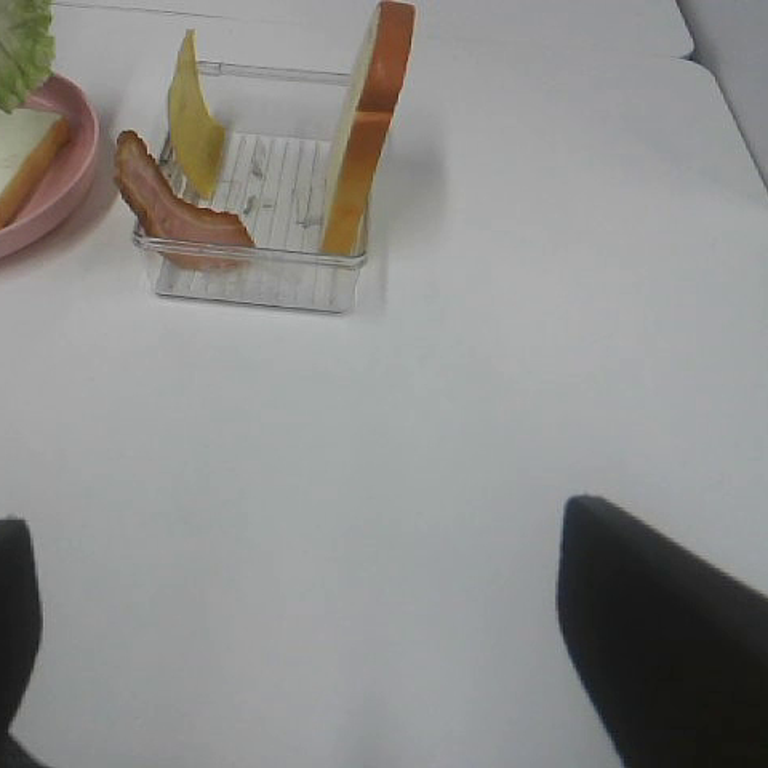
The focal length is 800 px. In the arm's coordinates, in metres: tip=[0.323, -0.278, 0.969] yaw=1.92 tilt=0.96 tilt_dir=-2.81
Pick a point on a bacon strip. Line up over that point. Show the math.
Bacon strip: pixel (167, 216)
Where the gripper would land: below the picture
Gap right in the picture ≈ -0.056 m
Gap up in the picture ≈ 0.290 m
Picture right, in the arm's axes = (cos(yaw), sin(yaw)) = (cos(1.92), sin(1.92)) = (-0.342, 0.940)
Picture up, in the arm's axes = (-sin(yaw), cos(yaw)) = (-0.940, -0.342)
Move = gap right × picture right + gap up × picture up = -0.056 × (-0.342, 0.940) + 0.290 × (-0.940, -0.342) = (-0.253, -0.152) m
Target = tip + move = (0.323, -0.278) + (-0.253, -0.152) = (0.070, -0.430) m
Distance to move = √((-0.253)² + (-0.152)²) = 0.295 m
Lined up to begin with (within 0.02 m)? 0.295 ≥ 0.02, so no
